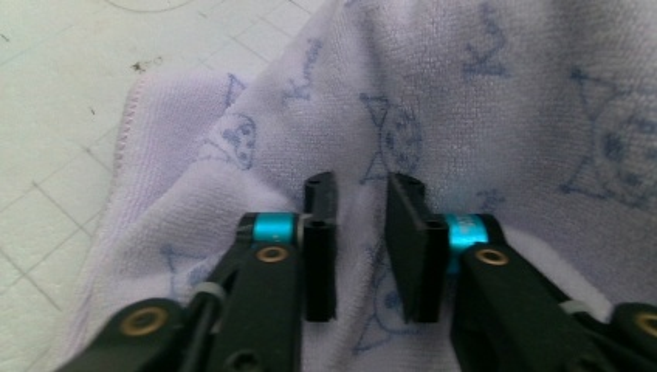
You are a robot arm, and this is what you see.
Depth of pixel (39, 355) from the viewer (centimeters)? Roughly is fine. 10 centimeters
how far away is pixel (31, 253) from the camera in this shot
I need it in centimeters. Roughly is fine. 11 centimeters
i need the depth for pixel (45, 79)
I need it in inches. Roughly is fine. 5 inches
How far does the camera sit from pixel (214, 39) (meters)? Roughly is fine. 0.16 meters
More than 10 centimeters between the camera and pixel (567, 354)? Nope
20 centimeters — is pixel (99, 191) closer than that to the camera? Yep
